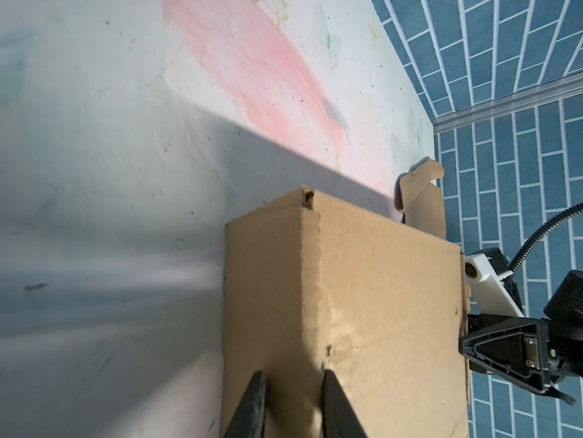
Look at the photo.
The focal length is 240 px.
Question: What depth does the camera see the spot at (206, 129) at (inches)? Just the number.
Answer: 5

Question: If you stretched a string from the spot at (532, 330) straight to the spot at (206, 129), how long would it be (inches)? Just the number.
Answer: 14

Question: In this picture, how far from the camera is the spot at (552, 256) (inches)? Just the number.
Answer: 23

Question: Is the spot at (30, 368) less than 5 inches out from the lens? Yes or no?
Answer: yes

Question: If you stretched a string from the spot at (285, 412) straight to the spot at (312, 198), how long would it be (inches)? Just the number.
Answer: 3

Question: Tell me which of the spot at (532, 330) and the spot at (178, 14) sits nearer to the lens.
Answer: spot at (178, 14)

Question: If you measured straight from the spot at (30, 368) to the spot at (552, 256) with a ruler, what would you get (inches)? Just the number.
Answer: 35

